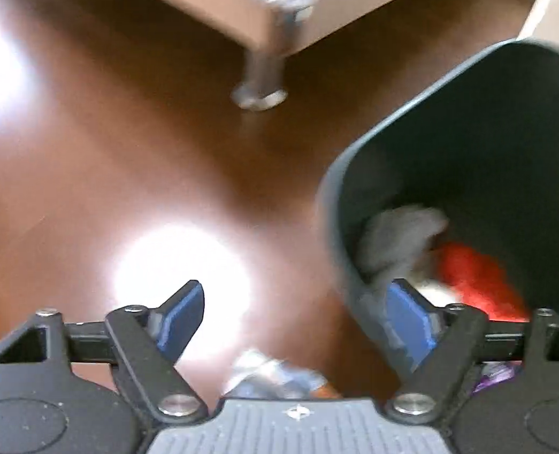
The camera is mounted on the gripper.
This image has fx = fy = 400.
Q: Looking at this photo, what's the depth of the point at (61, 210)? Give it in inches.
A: 17.2 inches
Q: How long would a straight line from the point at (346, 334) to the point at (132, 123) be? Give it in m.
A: 0.397 meters
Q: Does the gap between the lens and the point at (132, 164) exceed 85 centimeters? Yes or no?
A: no
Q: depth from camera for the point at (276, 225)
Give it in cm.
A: 49.3 centimeters
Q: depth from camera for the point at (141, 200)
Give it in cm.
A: 47.0 centimeters
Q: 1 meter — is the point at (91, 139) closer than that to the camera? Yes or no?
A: yes
